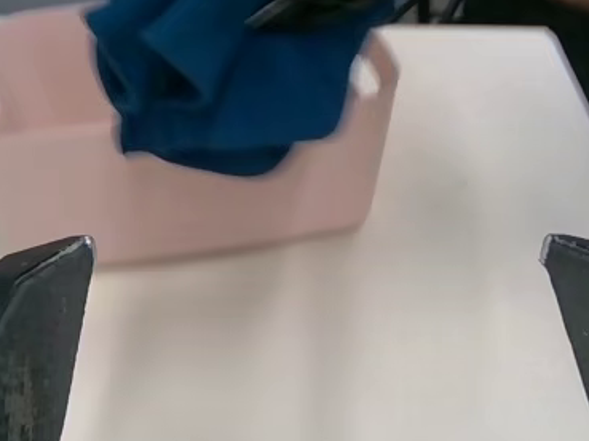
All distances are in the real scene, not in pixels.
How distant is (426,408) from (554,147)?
0.240 m

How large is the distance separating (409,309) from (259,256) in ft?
0.290

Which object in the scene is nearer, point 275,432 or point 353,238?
point 275,432

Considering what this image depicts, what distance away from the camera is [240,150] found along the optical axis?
0.245 meters

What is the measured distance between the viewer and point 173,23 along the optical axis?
0.190 metres

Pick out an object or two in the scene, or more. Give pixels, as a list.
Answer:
- pale pink plastic tub (171,186)

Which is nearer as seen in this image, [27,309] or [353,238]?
[27,309]

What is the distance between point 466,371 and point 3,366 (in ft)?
0.869

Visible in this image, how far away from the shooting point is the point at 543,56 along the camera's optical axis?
0.567m

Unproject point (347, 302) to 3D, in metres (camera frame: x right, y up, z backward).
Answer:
(0.027, -0.043, -0.335)

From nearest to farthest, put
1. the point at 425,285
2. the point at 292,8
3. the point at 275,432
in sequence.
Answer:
1. the point at 292,8
2. the point at 275,432
3. the point at 425,285

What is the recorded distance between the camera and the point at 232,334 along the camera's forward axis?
0.320 metres

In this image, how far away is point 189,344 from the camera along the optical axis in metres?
0.315

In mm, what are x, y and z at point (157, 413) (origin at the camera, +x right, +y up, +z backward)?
(-62, -86, -285)

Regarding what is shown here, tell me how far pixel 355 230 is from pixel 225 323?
9.9cm

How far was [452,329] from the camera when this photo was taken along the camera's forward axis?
1.048ft

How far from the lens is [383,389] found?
11.58 inches

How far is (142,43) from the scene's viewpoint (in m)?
0.198
